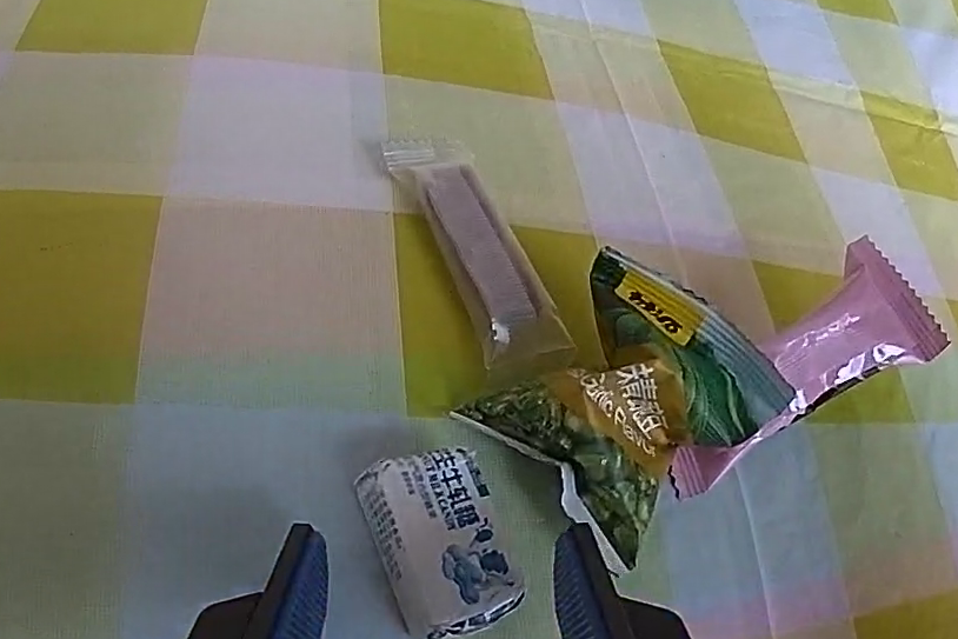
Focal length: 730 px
Prompt: Imagine looking back at the camera from the far side of the scene. Would the white-and-blue candy near (440, 557) be on your left or right compared to the green packet near (587, 457)? Format: JSON
Response: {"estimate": "right"}

Prompt: If someone meant to list the green packet near (587, 457) and the white-and-blue candy near (440, 557) from right to left but mistakenly went left to right, which would they name first, the green packet near (587, 457) or the white-and-blue candy near (440, 557)? Format: JSON
Response: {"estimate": "the white-and-blue candy"}

Prompt: If you crop this photo from the bottom edge upward, is the white-and-blue candy near (440, 557) the last of the two to be cut away, compared with the green packet near (587, 457)? Format: JSON
Response: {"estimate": "no"}

